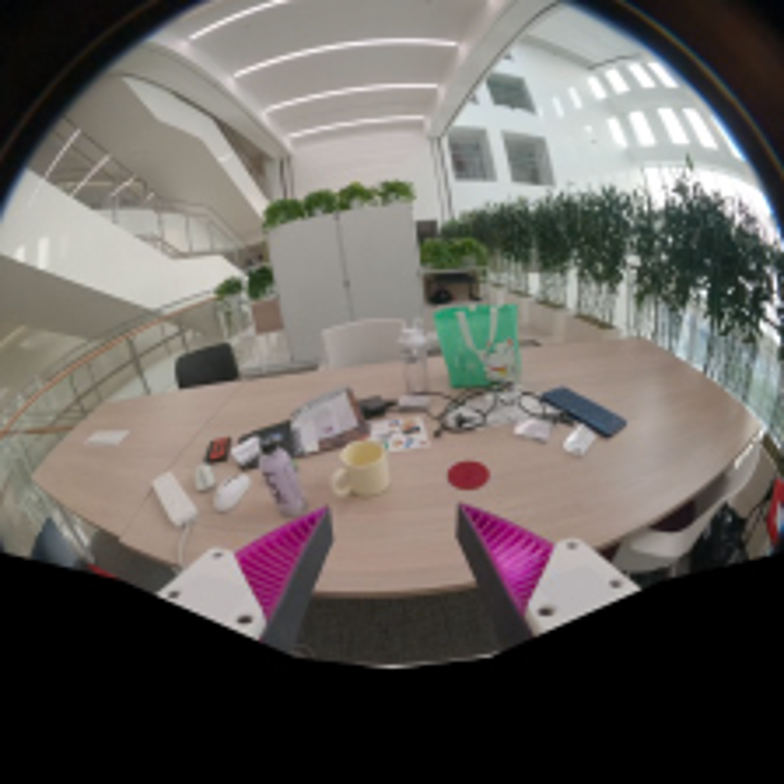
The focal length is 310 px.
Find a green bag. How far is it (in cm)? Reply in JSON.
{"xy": [481, 348], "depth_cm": 93.9}
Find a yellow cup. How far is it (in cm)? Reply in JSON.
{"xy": [365, 467], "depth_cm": 58.1}
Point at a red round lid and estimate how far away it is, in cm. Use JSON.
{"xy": [467, 474], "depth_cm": 63.7}
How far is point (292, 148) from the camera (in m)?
6.00
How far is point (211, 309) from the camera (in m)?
4.27
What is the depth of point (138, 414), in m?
1.17
